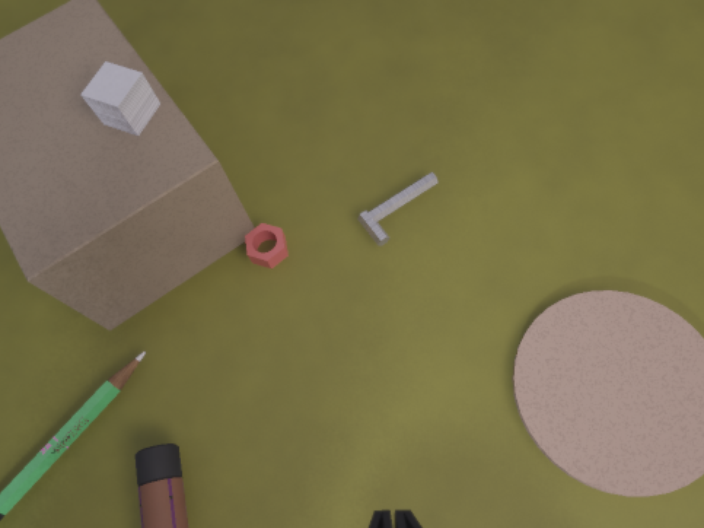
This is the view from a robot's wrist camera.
What planar move lines the claw up with the cube at 121,98, no forward motion?
Answer:
3.9 inches to the left and 3.6 inches up
9.2 inches forward along the gripper axis — would that still leave it short of the pencil at 53,449?
Answer:
no
quick check: the hex key at 392,206 left or right of the tool tip
Answer:
right
In the wrist camera image, what side-to-side and up-down translation aligns the tool tip with the box at 94,177?
Answer:
4.5 inches to the left and 2.4 inches up
So is the coaster at 620,393 left of the fingers, or right of them?
Answer:
right
How far do the fingertips need to slide left or right to match up with the nut at 261,237?
Answer:
2.0 inches to the left
